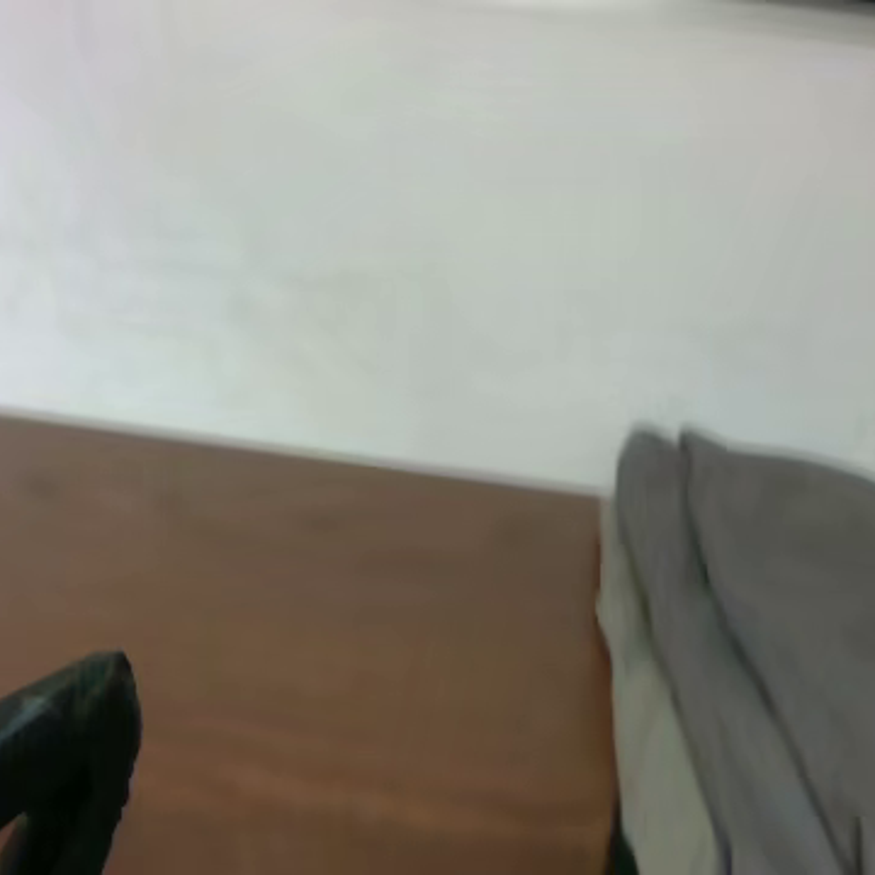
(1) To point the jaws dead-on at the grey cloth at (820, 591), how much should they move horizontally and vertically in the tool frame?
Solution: Right: 6.3 inches, then down: 7.3 inches.
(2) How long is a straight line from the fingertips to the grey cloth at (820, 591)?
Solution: 14.8 inches.
